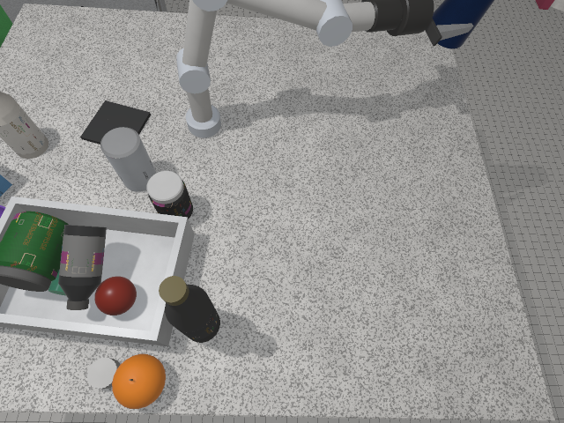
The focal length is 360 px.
For the jar at (31, 251) and the bottle at (189, 309), which is farther from the camera? Answer in a sentence. Comparing how far the jar at (31, 251) and the bottle at (189, 309) are from the camera, the farther is the jar.
Please report the distance between the lens and the can at (128, 158). Answer in a sentence. The depth of the can at (128, 158) is 24.2 in.
For this image, determine the depth of the point at (23, 329). Answer in a sentence. The depth of the point at (23, 329) is 23.0 in.
